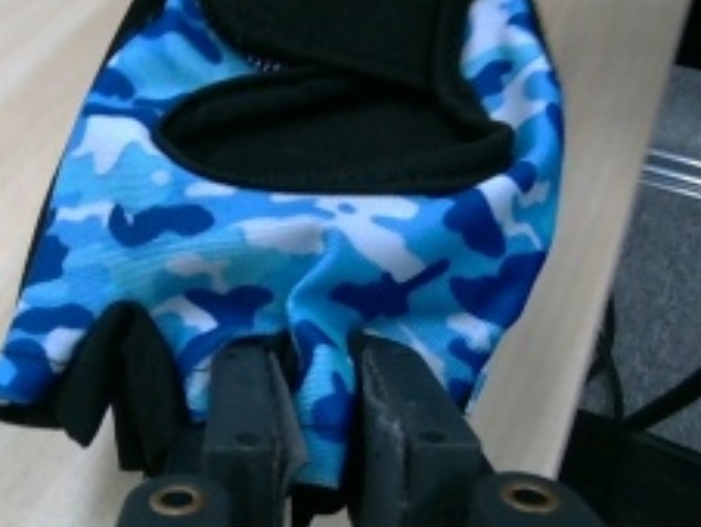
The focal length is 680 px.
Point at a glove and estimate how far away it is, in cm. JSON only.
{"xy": [305, 193], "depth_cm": 8.8}
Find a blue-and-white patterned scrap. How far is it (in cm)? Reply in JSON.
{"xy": [246, 261], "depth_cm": 8.8}
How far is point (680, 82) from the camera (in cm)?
125.7
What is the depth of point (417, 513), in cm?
7.2
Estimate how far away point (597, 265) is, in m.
0.17
